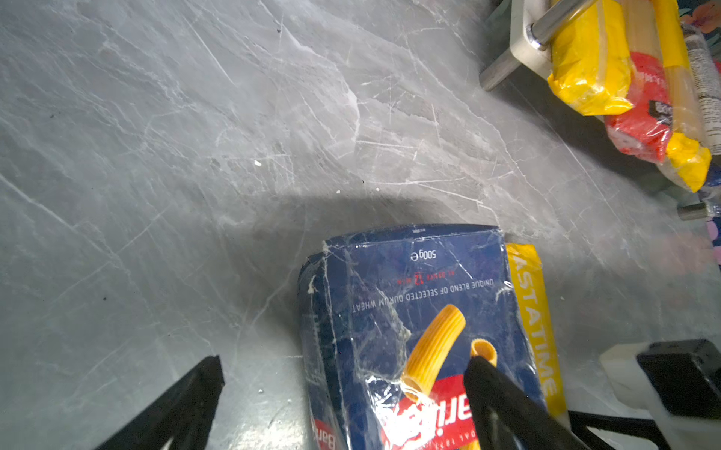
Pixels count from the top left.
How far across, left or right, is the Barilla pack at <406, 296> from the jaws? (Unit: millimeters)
35 mm right, approximately.
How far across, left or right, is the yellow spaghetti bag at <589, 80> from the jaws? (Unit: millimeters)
224 mm right, approximately.
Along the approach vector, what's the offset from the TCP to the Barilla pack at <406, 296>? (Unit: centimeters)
Close to 5.6 cm.
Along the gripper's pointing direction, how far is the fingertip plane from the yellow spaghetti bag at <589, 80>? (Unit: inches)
Something like 8.0 in.
